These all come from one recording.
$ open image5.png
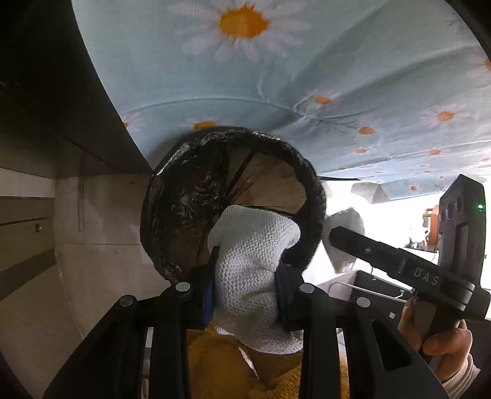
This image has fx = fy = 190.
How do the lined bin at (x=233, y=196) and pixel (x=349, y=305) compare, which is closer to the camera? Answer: pixel (x=349, y=305)
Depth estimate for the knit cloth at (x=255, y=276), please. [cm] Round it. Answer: 9
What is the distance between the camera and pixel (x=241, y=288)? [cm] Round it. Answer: 9
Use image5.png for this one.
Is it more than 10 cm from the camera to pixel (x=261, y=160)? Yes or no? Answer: Yes
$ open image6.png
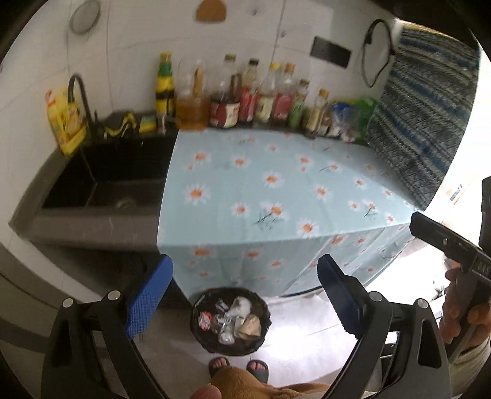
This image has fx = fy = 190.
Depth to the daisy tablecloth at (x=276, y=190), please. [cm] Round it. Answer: 44
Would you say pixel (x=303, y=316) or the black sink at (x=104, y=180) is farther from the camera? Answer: pixel (x=303, y=316)
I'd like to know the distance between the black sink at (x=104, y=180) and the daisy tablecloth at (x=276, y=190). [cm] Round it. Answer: 66
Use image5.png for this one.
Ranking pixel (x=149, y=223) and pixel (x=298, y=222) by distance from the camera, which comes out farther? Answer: pixel (x=298, y=222)
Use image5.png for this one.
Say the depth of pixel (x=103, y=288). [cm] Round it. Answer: 57
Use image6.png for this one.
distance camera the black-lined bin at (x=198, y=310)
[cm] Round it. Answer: 54
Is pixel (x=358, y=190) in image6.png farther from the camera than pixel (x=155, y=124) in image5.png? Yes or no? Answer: Yes
